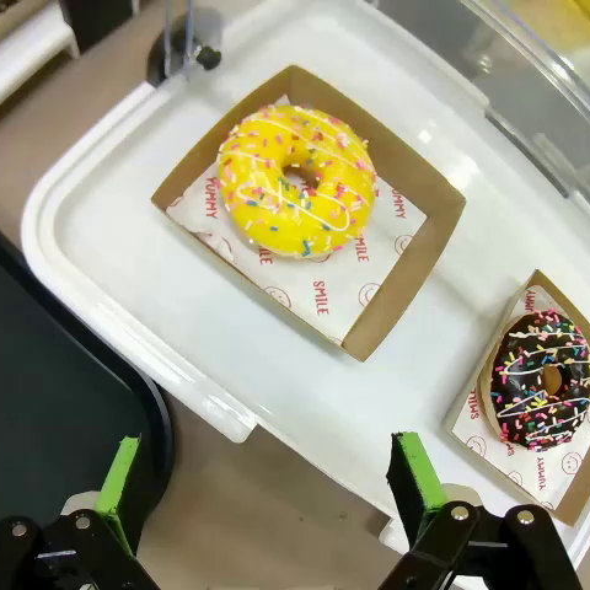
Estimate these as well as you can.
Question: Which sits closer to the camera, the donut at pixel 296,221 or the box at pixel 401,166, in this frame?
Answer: The donut.

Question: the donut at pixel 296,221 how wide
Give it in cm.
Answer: 8.8 centimetres.

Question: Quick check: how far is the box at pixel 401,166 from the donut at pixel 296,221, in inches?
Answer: 3.6 inches.

